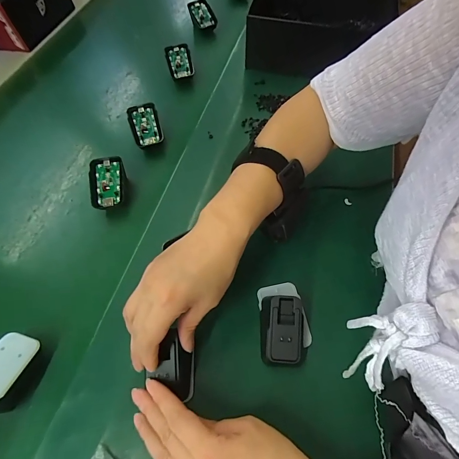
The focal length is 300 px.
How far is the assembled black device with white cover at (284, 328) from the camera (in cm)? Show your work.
Endpoints: (282, 283), (288, 365)
Actual size ≈ 8.3 cm
Size in the image = √((288 - 282)² + (365 - 283)²) = 82 px
Depth = focal length × actual size / size in the image = 300 × 8.3 / 82 = 30.4 cm
